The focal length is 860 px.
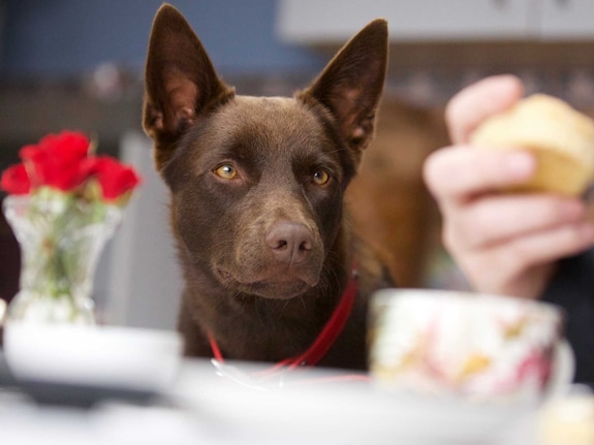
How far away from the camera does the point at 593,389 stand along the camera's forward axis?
2.42 ft

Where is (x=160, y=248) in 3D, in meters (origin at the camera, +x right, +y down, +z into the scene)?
(-0.11, 0.02, 0.71)

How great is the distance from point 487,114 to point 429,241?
2.47 feet

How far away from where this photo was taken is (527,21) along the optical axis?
2586 millimetres

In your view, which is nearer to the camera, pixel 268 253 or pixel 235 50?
pixel 268 253

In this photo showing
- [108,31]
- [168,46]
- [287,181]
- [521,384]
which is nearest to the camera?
[521,384]

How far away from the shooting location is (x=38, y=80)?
10.8 feet

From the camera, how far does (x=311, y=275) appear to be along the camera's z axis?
1.97ft

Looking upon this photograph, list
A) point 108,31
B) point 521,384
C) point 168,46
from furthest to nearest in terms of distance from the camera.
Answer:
point 108,31 → point 168,46 → point 521,384

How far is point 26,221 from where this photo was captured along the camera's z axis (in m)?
0.71

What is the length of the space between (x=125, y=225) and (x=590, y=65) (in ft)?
7.68

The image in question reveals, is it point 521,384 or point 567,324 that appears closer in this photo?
point 521,384

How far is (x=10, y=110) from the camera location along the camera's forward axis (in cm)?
275

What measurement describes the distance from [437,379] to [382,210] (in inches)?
29.7

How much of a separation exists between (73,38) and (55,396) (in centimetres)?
293

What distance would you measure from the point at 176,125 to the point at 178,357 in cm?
18

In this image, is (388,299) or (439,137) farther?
(439,137)

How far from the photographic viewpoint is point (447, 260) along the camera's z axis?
4.98ft

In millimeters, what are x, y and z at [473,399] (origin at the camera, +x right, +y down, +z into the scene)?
(84, 83, 406)

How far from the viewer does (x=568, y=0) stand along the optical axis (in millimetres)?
2531

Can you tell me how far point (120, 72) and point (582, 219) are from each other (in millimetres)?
2431

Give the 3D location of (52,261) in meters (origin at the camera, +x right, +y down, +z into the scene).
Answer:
(-0.20, 0.03, 0.70)

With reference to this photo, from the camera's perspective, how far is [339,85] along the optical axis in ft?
1.94
